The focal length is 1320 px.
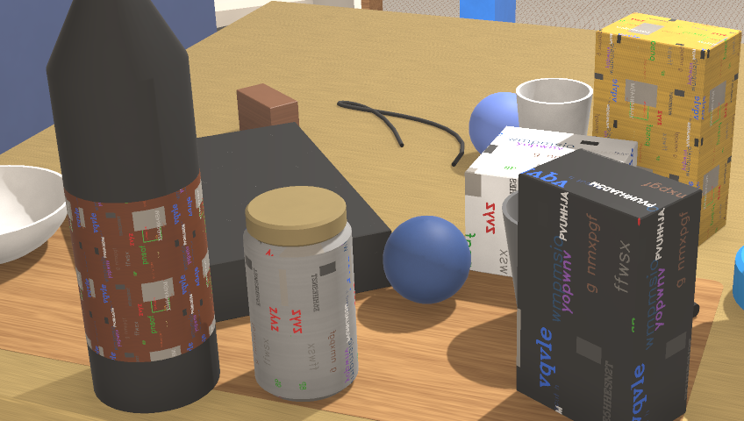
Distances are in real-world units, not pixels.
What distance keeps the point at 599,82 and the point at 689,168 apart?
100 millimetres

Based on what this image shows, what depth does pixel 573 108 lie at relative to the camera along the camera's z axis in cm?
110.6

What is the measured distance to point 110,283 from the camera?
84.3 centimetres

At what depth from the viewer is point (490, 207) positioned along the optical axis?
1020 mm

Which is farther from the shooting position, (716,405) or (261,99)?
(261,99)

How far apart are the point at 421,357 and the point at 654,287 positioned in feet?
0.68

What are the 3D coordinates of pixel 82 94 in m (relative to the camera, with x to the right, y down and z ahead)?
(-0.174, -0.070, 0.790)

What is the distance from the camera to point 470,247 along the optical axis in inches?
41.01

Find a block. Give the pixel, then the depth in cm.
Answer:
[265, 107], 128.3 cm

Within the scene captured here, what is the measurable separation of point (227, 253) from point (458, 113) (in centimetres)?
45.4

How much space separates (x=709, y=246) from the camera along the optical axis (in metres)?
1.07

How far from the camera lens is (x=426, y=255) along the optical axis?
965mm

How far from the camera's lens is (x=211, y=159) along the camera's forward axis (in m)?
1.15

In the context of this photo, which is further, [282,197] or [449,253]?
[449,253]

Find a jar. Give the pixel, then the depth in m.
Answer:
[301,293], 0.846 m

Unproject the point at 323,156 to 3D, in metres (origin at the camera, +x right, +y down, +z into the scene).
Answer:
(-0.042, -0.047, 1.149)

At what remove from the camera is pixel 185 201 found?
0.84 metres

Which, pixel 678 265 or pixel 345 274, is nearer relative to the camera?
pixel 678 265

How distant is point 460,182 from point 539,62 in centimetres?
35.0
